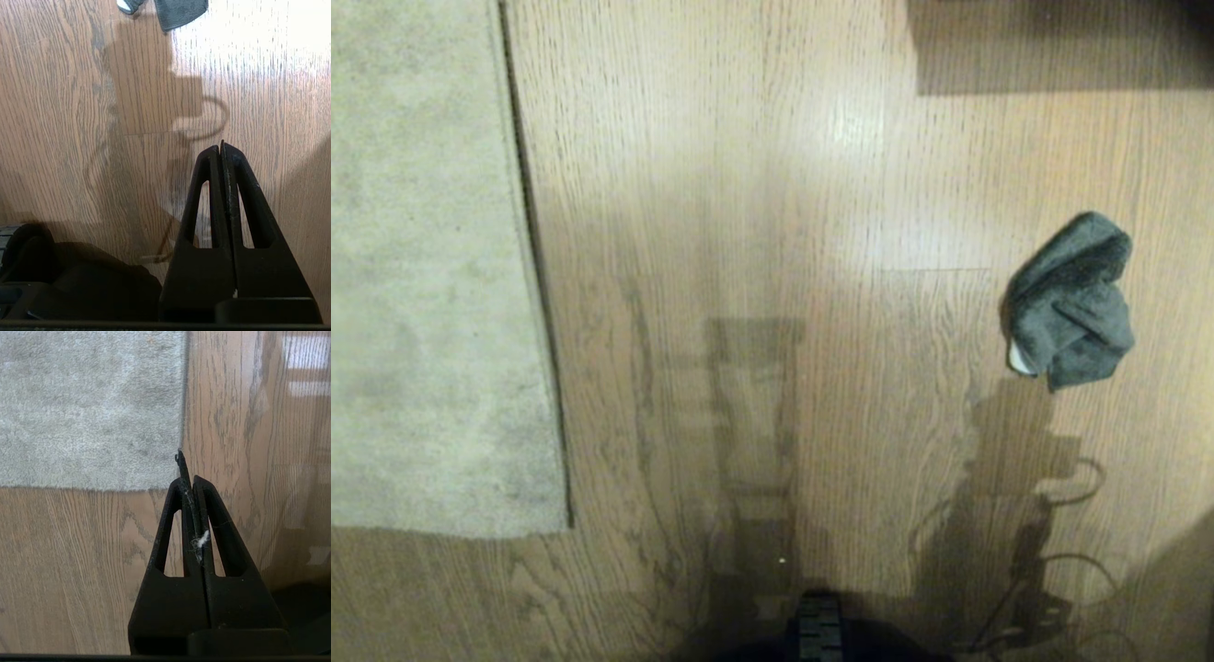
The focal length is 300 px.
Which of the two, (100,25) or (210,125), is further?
(210,125)

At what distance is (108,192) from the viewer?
52.1 centimetres

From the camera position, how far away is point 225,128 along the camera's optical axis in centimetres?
45.9

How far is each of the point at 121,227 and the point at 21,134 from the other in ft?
0.749

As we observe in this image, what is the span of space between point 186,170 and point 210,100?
0.121 metres

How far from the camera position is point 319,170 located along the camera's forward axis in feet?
1.565

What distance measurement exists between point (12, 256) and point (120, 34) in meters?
0.366

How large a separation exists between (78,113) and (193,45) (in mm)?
201

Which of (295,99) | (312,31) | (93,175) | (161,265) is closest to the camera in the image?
(312,31)

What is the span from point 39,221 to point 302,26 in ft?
1.766

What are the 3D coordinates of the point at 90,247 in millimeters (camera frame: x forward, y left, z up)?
(573, 143, -156)

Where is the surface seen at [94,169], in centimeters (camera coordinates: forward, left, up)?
(50.5, 11.9, -0.6)

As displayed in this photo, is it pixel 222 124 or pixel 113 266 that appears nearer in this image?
pixel 222 124

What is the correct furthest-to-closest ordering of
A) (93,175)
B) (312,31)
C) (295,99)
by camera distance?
1. (93,175)
2. (295,99)
3. (312,31)

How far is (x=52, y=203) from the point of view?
21.24 inches

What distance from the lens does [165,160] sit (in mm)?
488

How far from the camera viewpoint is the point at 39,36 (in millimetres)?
429

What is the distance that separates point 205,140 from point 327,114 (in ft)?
0.645

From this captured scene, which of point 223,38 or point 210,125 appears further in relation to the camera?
point 210,125

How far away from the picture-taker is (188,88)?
43.9 centimetres

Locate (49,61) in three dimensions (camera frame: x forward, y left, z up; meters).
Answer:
(0.441, 0.167, 0.151)

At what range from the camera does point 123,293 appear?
0.499m

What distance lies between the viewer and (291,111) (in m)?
0.440
